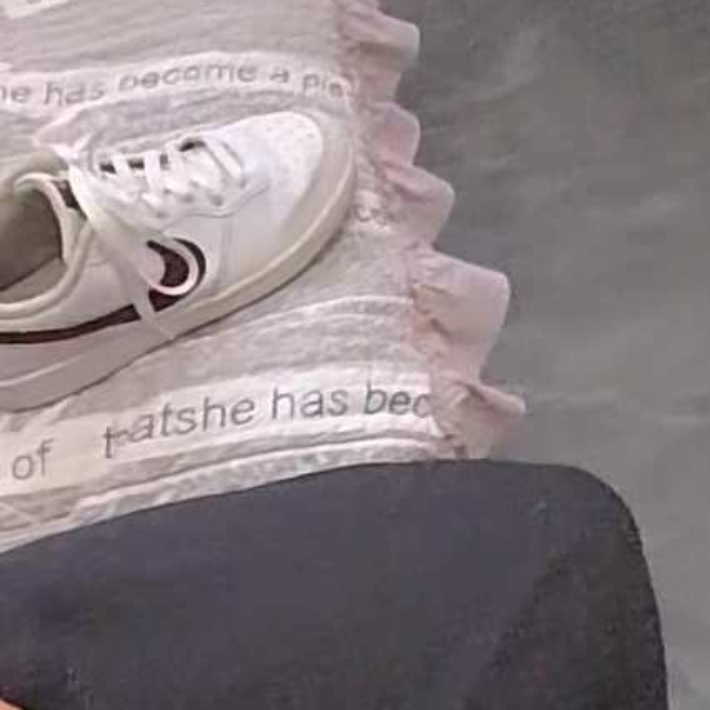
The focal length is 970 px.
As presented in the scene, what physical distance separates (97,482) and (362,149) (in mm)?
280

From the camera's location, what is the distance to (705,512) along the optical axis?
0.93 metres

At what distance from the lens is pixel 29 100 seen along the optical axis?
0.62m

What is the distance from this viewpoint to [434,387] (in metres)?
0.54

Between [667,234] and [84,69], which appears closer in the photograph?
[84,69]

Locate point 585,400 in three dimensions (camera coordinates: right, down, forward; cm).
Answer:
(24.1, 4.7, 100.3)

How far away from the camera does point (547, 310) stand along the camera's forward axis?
1.06m

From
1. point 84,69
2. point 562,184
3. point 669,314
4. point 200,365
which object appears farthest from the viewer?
point 562,184

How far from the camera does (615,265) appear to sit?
3.547ft

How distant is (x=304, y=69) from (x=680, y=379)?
21.82 inches

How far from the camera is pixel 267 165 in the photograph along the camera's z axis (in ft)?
1.75

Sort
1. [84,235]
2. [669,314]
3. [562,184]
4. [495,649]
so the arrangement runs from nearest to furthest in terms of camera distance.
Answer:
[495,649], [84,235], [669,314], [562,184]

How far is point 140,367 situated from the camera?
1.704ft

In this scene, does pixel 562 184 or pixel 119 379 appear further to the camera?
pixel 562 184

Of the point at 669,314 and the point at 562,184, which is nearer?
the point at 669,314

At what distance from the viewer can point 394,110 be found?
0.70 m

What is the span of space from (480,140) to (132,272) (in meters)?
0.79

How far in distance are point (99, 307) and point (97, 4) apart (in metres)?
0.29

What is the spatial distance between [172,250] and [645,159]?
0.82 metres

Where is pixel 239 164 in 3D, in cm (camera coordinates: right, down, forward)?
(-6.3, -10.4, 52.2)

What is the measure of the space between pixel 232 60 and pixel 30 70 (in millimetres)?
131

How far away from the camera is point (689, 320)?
40.44 inches

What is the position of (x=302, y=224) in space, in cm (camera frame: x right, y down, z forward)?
(-2.9, -7.2, 53.2)
